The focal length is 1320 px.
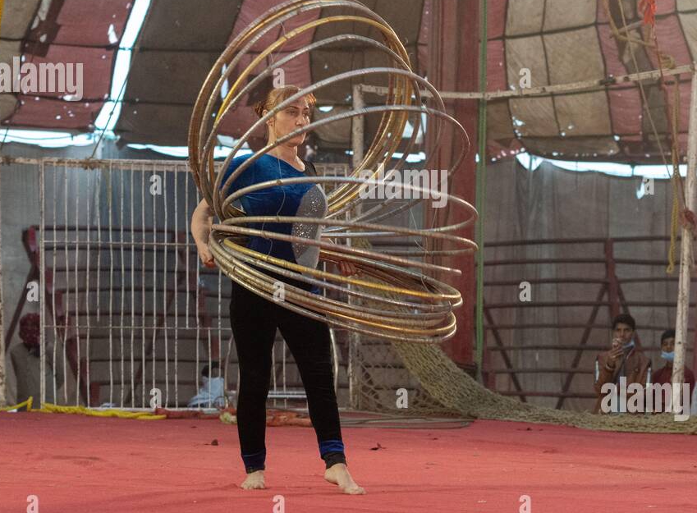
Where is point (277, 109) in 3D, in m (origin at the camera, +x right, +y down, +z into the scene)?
(-0.21, -0.43, 3.86)

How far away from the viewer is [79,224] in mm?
12321

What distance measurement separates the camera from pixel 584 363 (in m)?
11.9

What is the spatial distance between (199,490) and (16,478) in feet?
2.46

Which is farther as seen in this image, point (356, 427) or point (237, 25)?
point (237, 25)

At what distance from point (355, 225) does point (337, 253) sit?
0.82 feet

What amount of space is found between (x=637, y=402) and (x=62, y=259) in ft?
20.4

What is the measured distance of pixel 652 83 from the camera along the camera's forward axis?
1208cm

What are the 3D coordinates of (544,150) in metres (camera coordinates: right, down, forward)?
(1.88, -1.01, 12.54)

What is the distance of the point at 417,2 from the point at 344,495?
31.5ft

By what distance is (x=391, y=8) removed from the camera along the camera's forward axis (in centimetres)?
1305

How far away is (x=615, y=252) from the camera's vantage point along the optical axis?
40.0 ft

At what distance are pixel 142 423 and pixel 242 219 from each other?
3.78 meters

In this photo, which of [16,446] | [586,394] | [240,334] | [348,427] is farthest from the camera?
[586,394]

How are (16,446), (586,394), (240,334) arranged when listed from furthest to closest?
1. (586,394)
2. (16,446)
3. (240,334)

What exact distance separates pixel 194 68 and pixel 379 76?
2.90 meters

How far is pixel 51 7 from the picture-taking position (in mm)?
12919

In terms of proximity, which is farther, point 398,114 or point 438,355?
point 438,355

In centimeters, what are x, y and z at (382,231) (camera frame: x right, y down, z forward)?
(10, -7, 389)

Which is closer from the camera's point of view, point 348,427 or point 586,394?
point 348,427

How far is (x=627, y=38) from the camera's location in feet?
31.4

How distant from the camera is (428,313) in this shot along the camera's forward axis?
4284mm

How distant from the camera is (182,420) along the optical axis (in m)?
7.85
